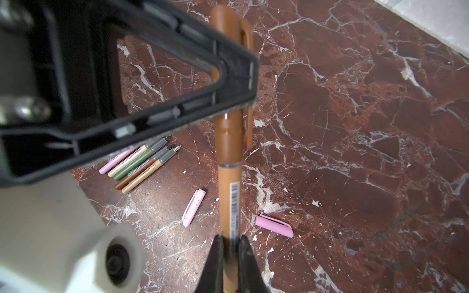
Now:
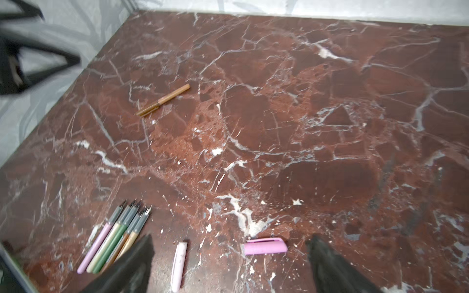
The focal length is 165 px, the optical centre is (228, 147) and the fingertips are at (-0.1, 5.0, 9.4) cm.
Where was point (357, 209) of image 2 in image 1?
[365, 232]
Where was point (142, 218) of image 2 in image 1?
[170, 152]
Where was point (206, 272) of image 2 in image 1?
[215, 222]
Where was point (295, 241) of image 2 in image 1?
[301, 233]
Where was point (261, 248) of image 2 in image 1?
[270, 225]
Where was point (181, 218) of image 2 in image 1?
[206, 169]
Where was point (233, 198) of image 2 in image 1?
[260, 173]
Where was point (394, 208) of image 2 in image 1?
[396, 246]
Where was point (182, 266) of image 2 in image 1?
[196, 208]
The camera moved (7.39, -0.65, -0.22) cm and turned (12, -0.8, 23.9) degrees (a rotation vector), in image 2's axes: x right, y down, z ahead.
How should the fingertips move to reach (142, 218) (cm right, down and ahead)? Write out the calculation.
Same point in image 1: (170, 152)
Lens distortion: small
With the camera's turn undone = (170, 152) rotated by (-12, 0.8, -23.9) degrees = (185, 210)
Disparity in x = 185 - 142 = 43 px
Pixels from centre = 185 - 228 = -43 px
Depth = (focal length * move right - pixels from centre * move ahead) / disparity = (165 * 7.39 - (-43) * (-0.22)) / 43 = (1219.35 - 9.46) / 43 = 1209.89 / 43 = 28.1 cm
Right of the camera ≈ -14.5 cm
Down from the camera ≈ 11.3 cm
Offset = (right, down, depth) - fingertips = (-14.5, 11.3, 28.1) - (-0.1, 5.0, 9.4) = (-14.4, 6.3, 18.7) cm
Would closing now pinch that exact spot? no
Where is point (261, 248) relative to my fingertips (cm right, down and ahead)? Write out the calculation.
Same point in image 1: (270, 225)
Lens distortion: small
With the camera's turn undone = (270, 225) rotated by (-12, 0.8, -23.9) degrees = (317, 243)
Disparity in x = 317 - 261 = 56 px
Pixels from centre = 317 - 228 = 89 px
Depth = (focal length * move right - pixels from centre * move ahead) / disparity = (165 * 7.39 - 89 * (-0.22)) / 56 = (1219.35 - (-19.58)) / 56 = 1238.93 / 56 = 22.1 cm
Right of the camera ≈ 4.4 cm
Down from the camera ≈ 12.6 cm
Offset = (right, down, depth) - fingertips = (4.4, 12.6, 22.1) - (-0.1, 5.0, 9.4) = (4.5, 7.6, 12.7) cm
Would closing now pinch that exact spot? no
